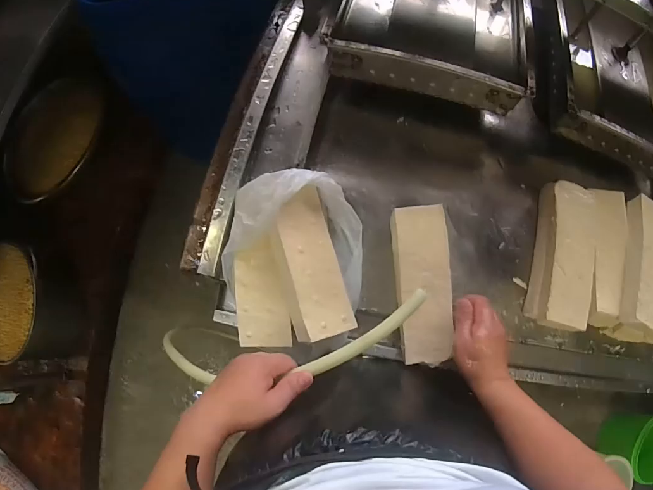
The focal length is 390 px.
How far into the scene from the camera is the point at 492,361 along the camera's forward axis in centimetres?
46.5

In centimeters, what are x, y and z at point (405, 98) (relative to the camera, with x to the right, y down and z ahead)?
(14.3, -27.7, 68.7)

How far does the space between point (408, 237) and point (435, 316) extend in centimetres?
12.2

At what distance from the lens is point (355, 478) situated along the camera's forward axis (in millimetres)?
253

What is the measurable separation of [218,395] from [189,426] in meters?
0.050

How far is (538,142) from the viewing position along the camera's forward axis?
68.0 centimetres

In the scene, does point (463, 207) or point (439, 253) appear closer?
point (439, 253)

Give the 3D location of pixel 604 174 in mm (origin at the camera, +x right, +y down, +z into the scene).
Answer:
(580, -166, 665)

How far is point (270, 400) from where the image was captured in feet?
1.326

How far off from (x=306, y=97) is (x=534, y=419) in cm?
64.2

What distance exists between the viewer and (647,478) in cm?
91.1

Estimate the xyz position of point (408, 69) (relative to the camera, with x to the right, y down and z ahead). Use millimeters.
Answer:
(128, -291, 586)

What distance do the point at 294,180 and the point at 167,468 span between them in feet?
1.309

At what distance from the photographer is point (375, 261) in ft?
1.991

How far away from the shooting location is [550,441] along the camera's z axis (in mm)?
360

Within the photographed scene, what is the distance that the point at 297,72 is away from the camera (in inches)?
27.53

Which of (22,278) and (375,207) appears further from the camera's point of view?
(22,278)

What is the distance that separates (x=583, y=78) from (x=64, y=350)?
1862mm

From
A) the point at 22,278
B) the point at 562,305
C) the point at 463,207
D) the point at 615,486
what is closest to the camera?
the point at 615,486

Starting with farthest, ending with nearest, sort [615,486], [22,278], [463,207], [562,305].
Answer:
[22,278]
[463,207]
[562,305]
[615,486]

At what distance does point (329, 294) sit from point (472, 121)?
1.379 ft

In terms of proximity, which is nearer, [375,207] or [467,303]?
[467,303]

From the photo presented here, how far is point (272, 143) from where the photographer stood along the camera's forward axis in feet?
2.166
